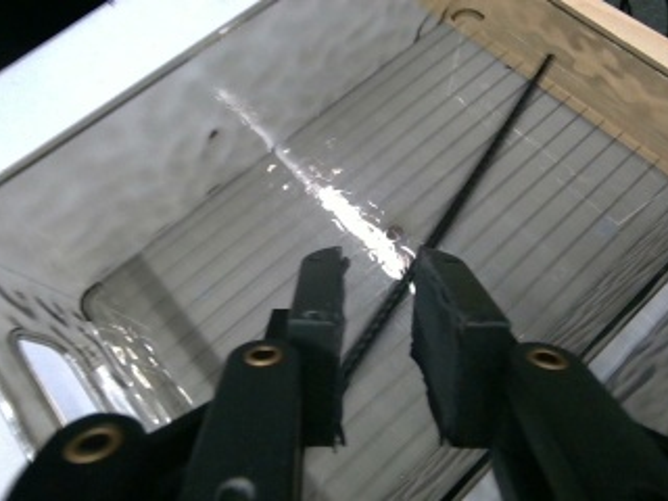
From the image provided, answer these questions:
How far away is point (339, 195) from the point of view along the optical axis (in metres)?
0.214

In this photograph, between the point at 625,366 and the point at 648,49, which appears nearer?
the point at 625,366

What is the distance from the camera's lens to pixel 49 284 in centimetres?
18.7

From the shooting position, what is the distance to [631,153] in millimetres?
212

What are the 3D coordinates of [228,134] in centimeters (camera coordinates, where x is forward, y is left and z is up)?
(19.9, 4.6, 5.1)

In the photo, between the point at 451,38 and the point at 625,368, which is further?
the point at 451,38

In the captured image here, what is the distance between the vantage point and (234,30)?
16.3 cm

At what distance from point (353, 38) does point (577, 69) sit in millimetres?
113

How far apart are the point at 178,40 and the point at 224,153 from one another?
0.338ft

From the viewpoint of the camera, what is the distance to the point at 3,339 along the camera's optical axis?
0.134m

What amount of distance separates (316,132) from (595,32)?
0.451 ft

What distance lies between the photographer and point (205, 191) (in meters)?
0.215

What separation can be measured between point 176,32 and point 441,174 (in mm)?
177

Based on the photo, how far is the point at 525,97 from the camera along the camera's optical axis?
0.226m

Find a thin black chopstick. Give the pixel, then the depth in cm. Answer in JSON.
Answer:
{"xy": [476, 172], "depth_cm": 21.3}

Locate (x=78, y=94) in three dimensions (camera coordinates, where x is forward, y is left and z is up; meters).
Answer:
(0.253, 0.144, 0.087)

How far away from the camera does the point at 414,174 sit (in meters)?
0.215

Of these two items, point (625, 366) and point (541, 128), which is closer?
point (625, 366)
